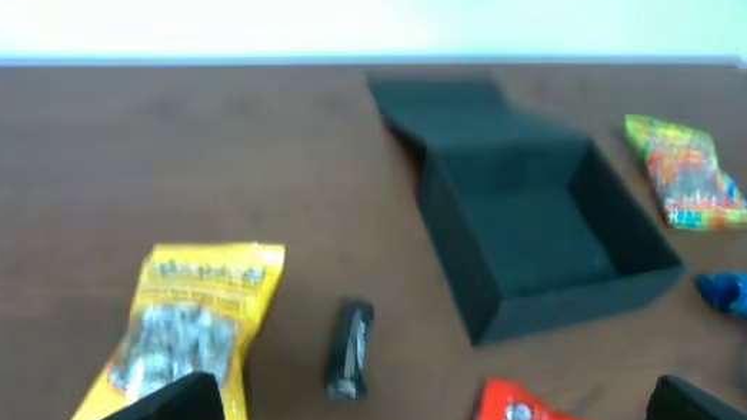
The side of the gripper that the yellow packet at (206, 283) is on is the left.
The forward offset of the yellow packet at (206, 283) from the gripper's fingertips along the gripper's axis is 24.8 cm.
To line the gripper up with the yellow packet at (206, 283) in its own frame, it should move 18.3 cm to the left and 12.8 cm down.
